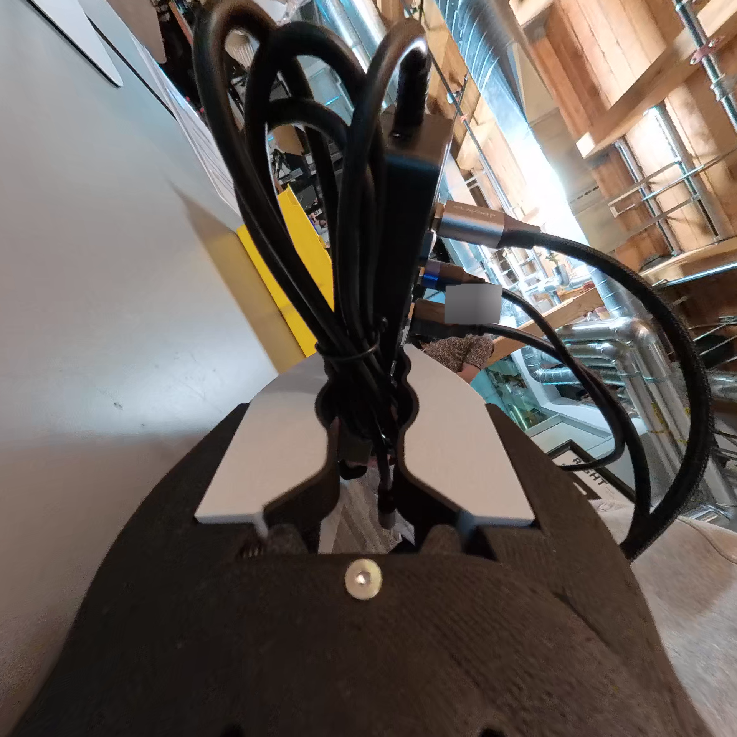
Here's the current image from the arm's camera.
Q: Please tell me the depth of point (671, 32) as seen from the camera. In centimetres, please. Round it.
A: 200
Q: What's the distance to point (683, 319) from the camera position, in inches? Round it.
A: 113
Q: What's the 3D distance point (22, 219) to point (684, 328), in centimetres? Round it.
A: 26
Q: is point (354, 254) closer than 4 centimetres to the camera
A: no
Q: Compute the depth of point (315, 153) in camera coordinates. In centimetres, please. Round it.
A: 8
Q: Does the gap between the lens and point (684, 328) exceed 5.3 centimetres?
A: yes
